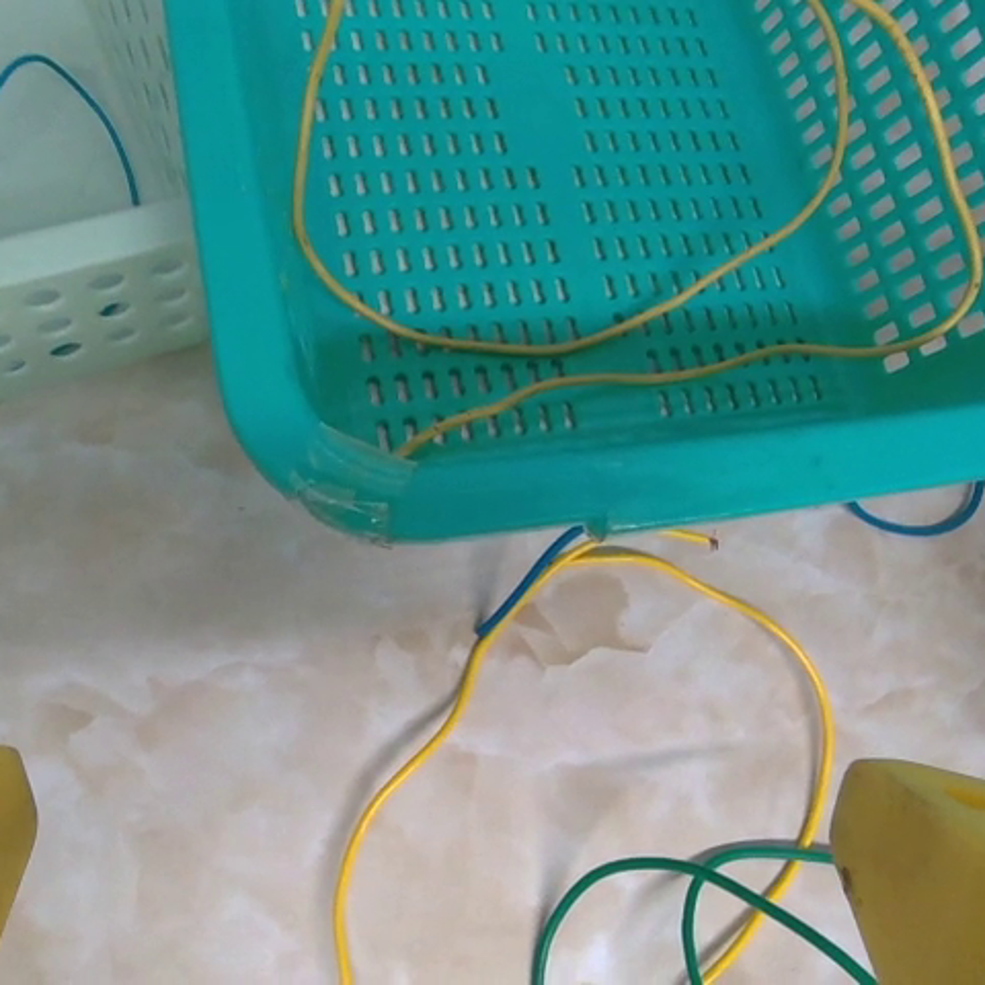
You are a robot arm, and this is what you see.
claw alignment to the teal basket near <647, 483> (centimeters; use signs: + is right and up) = (4, 1)
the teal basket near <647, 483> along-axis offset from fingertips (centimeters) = 7
